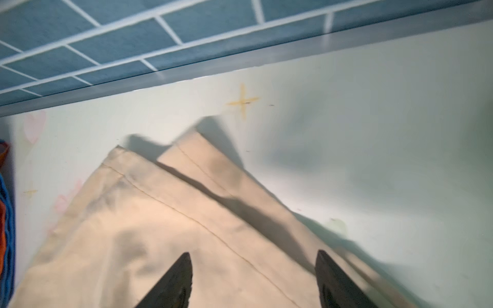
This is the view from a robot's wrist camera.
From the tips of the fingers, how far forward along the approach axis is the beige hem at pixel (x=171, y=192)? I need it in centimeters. 7.8 cm in the pointing direction.
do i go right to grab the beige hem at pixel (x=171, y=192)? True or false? False.
